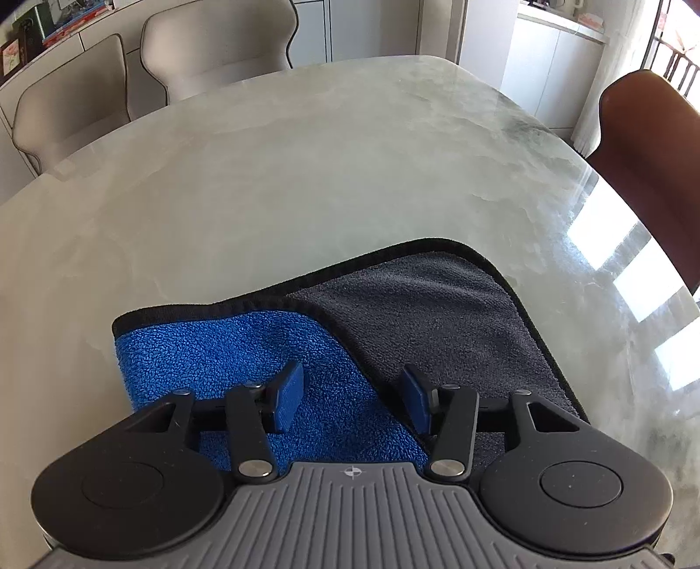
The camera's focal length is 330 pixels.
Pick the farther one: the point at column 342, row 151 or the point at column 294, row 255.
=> The point at column 342, row 151 lies farther out.
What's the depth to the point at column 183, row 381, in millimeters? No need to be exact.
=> It's 138 millimeters away.
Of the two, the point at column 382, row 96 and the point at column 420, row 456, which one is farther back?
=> The farther one is the point at column 382, row 96.
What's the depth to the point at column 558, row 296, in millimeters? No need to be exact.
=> 193 millimeters or so.
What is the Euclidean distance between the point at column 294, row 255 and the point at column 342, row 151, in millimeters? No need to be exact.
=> It's about 121 millimeters.
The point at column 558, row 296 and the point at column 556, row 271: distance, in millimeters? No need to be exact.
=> I'd say 21 millimeters.
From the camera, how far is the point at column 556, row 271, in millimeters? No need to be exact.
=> The point at column 556, row 271 sits about 203 millimeters away.
